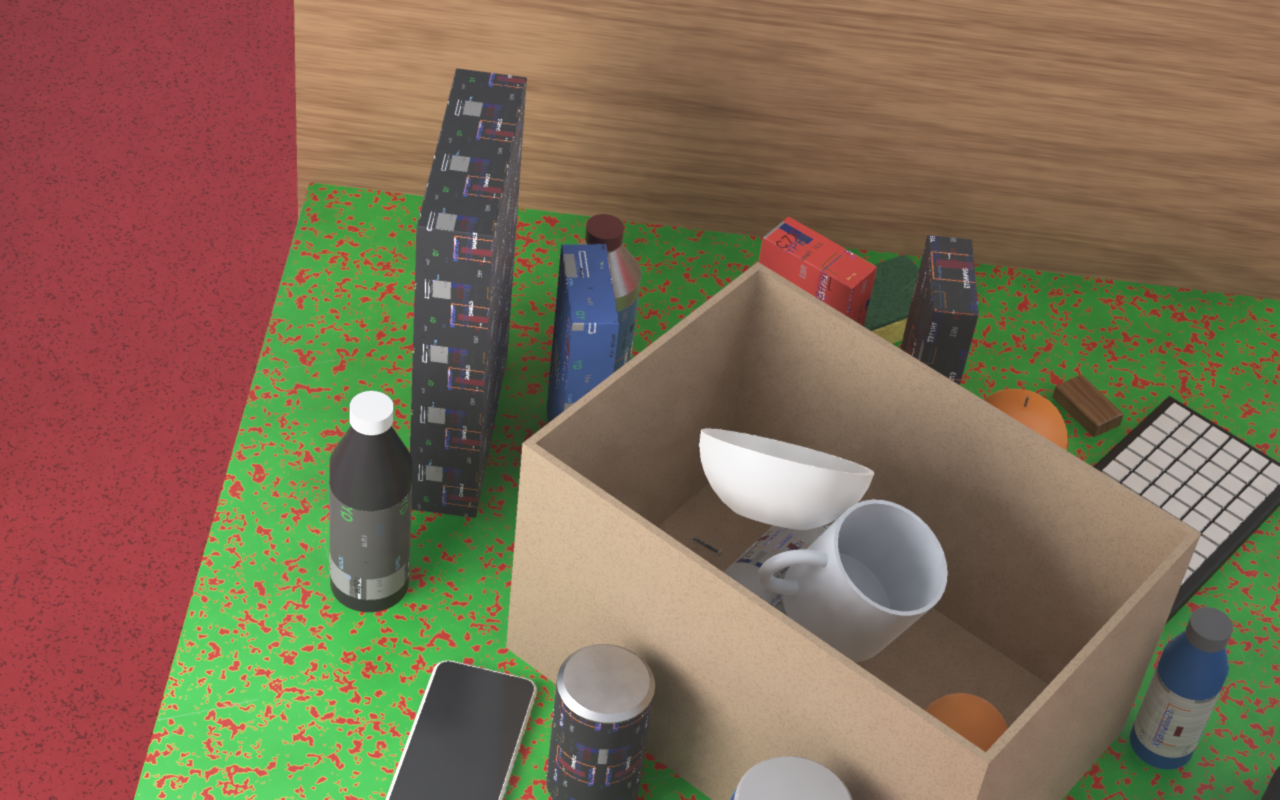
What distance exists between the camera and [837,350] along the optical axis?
168.7 cm

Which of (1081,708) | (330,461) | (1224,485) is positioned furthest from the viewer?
(1224,485)

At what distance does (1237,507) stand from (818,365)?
393 millimetres

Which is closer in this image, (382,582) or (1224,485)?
(382,582)

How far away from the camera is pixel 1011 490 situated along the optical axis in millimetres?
1643

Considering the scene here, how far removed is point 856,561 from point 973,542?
0.368 ft

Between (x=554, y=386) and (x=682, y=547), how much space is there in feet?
1.159

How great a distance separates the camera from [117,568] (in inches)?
102.30

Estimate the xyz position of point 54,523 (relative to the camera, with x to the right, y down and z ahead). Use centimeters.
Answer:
(-66.9, 14.1, 263.6)

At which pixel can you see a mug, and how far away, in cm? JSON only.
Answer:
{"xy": [875, 565], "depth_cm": 163.0}

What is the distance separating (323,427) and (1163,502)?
0.677 m

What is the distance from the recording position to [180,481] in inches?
106.24

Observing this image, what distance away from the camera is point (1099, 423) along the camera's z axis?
1910 mm

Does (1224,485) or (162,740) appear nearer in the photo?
(162,740)

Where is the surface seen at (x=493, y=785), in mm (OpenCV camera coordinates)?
(-102, 269, 1611)

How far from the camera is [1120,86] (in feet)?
6.280

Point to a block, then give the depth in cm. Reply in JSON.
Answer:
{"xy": [1087, 405], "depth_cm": 192.3}

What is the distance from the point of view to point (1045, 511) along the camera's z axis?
1631mm

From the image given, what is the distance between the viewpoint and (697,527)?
180.5cm
